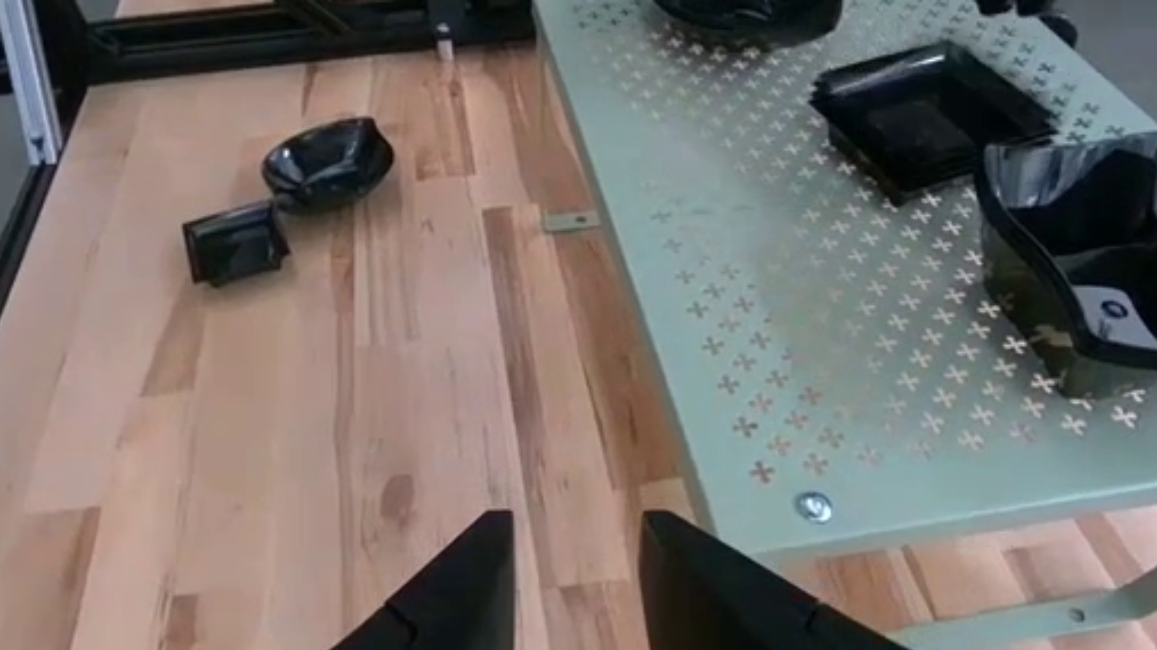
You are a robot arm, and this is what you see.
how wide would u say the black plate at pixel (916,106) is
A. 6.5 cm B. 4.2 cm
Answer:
A
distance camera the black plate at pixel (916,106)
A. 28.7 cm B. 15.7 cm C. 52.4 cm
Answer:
A
